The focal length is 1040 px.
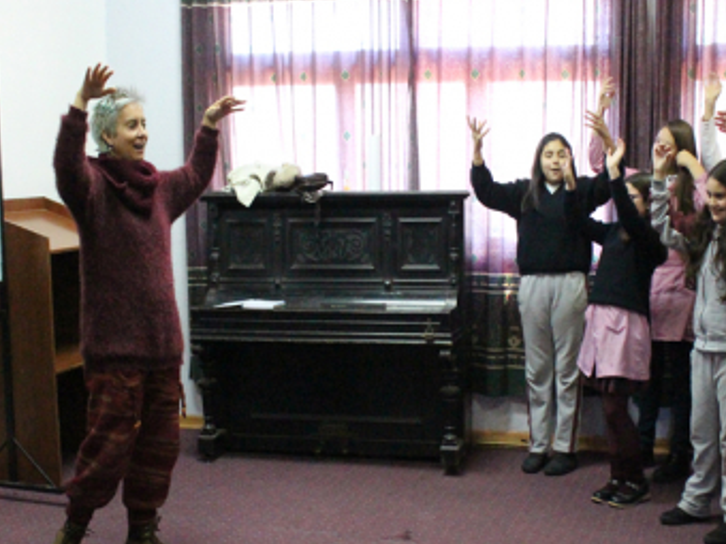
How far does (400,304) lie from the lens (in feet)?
15.9

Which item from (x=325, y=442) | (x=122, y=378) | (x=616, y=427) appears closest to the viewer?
(x=122, y=378)

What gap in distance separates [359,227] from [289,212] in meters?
0.35

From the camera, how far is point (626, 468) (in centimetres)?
422

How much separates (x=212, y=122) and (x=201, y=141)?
0.34ft

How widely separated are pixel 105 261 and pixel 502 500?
1960mm

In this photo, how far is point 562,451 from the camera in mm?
4707

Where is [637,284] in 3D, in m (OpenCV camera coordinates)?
(1.13, 0.05, 4.28)

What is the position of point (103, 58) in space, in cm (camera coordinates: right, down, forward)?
(-138, -113, 573)

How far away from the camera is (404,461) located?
4.90 meters

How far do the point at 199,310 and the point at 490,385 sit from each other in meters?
1.47

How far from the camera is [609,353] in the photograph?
4.20 m

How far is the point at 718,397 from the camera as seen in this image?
146 inches

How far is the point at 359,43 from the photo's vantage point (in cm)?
528

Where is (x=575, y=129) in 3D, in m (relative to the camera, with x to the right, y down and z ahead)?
(1.02, -0.68, 5.00)

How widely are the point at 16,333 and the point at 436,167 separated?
212cm

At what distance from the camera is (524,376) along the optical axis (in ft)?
16.7

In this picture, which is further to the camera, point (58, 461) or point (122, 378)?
point (58, 461)

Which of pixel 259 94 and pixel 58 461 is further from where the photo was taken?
pixel 259 94

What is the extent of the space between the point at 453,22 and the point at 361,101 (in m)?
0.59

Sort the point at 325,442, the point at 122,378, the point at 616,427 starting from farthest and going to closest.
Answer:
the point at 325,442 > the point at 616,427 > the point at 122,378

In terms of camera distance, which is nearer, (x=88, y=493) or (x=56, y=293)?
(x=88, y=493)
